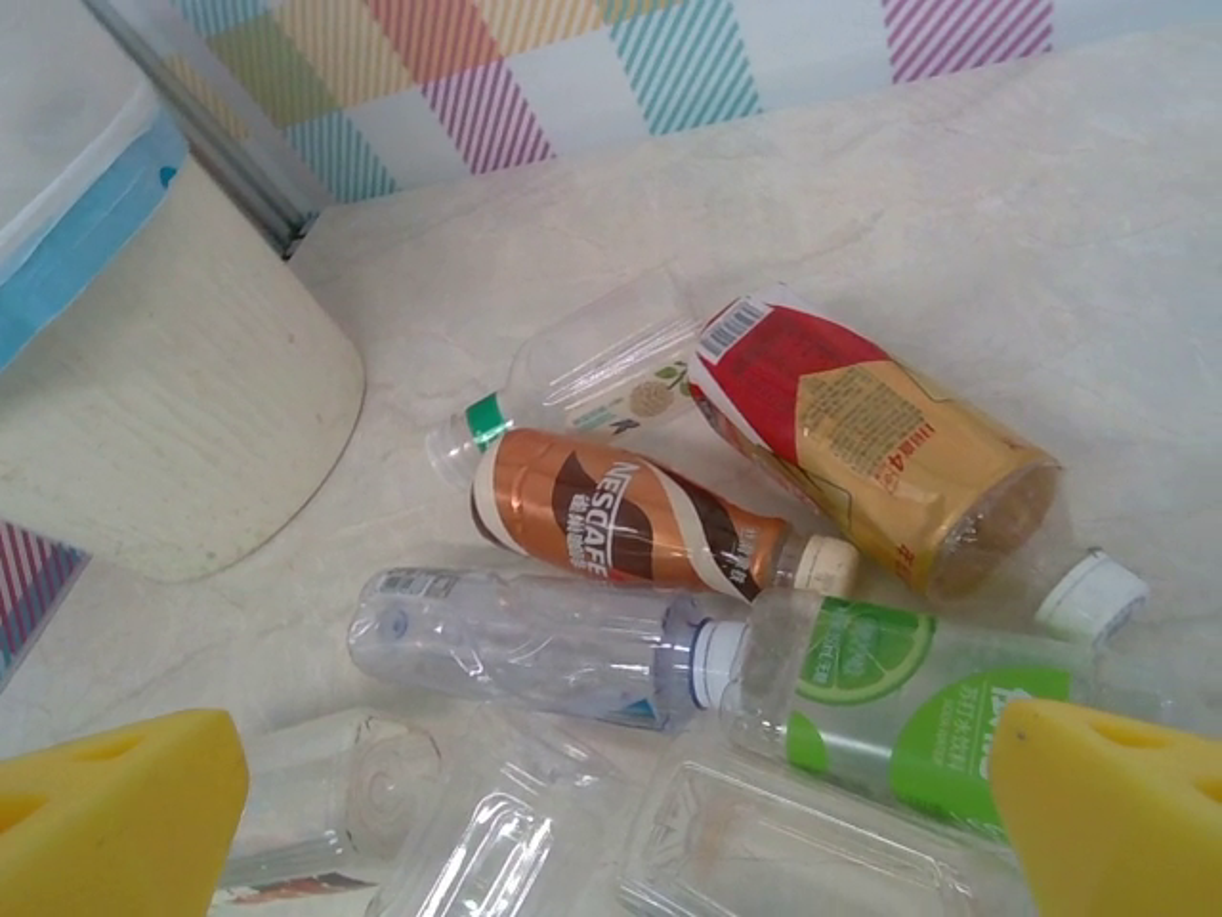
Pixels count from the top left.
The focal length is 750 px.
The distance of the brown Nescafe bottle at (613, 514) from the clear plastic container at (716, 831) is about 12 cm.
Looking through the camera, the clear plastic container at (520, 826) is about 30 cm away.
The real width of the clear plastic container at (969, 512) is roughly 6 cm.
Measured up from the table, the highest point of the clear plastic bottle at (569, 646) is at 5 cm.
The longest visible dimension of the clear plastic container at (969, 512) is 18 cm.
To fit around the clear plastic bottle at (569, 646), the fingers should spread 5 cm.
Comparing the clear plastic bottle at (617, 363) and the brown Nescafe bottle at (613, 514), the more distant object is the clear plastic bottle.
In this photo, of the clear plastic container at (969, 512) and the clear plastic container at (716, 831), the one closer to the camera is the clear plastic container at (969, 512).
